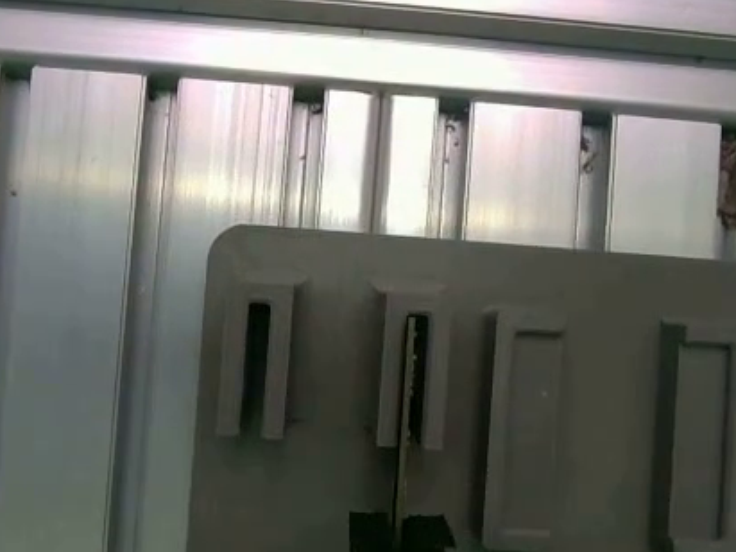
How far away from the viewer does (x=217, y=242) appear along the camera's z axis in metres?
0.184

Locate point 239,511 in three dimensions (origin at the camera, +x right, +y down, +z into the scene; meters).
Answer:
(-0.033, 0.060, 0.182)

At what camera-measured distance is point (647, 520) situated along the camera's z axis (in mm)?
187

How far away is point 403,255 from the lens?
185 mm

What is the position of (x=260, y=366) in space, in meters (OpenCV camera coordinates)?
(-0.025, 0.021, 0.165)

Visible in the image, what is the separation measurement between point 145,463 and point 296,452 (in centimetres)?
4.1

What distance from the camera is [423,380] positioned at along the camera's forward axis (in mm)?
165

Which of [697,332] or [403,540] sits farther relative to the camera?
[697,332]

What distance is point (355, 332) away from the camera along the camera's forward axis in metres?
0.184

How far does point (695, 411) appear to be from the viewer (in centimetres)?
18.0

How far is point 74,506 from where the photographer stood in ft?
0.608

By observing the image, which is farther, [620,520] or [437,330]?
[620,520]

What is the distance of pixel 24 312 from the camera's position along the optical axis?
0.613ft

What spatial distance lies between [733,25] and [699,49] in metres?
0.011

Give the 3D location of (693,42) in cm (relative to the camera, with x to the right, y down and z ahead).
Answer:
(9.2, -6.6, 20.0)

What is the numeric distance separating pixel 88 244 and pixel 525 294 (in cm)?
11.7

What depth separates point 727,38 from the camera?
7.87 inches

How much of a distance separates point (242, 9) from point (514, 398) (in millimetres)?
127

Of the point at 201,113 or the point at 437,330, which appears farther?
the point at 201,113

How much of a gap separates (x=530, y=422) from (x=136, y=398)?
0.103m

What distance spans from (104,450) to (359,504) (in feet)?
0.225
